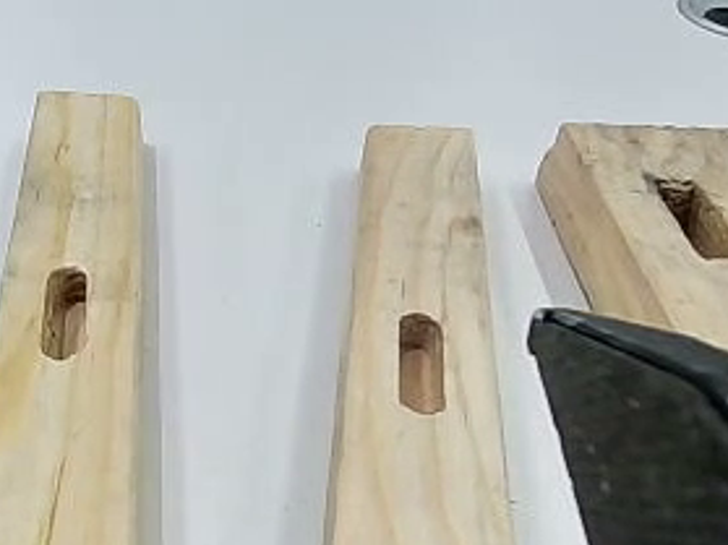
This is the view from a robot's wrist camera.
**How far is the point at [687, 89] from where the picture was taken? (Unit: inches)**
13.9 inches

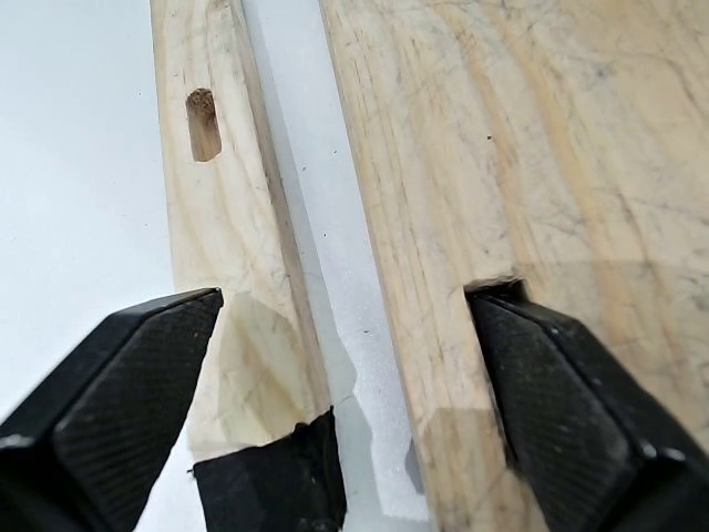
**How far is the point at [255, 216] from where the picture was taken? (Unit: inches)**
4.4 inches

